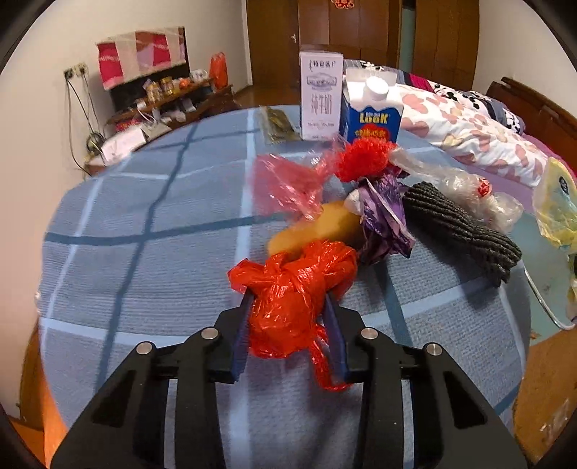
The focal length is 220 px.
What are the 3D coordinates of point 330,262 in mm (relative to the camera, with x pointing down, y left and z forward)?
(14, -22, 117)

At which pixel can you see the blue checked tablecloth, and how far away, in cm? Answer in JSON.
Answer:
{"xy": [144, 217], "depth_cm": 20.4}

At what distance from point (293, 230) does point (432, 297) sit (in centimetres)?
11.3

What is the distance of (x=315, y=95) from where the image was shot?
0.25 meters

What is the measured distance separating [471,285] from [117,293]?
11.57 inches

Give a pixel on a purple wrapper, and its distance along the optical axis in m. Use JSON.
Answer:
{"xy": [382, 217], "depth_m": 0.130}

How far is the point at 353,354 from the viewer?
0.226ft

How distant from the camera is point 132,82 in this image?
0.93 metres

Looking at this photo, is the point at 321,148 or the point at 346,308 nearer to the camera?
the point at 346,308

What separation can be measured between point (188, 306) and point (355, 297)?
116 mm

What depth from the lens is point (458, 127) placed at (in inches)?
21.63

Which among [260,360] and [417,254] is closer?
[260,360]

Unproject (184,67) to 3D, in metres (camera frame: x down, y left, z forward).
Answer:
(-1.469, 0.903, 1.345)

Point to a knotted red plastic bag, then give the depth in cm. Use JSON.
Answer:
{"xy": [296, 289], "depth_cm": 10.4}

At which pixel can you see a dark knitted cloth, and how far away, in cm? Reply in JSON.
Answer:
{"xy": [458, 227], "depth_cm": 14.0}

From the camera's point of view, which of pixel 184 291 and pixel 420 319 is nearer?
pixel 420 319

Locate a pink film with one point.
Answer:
(289, 184)

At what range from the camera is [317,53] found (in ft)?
0.67

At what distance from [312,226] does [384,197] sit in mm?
55

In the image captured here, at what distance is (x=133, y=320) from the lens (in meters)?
0.13

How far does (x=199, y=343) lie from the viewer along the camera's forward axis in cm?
6.8

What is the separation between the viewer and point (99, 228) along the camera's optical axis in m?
0.19
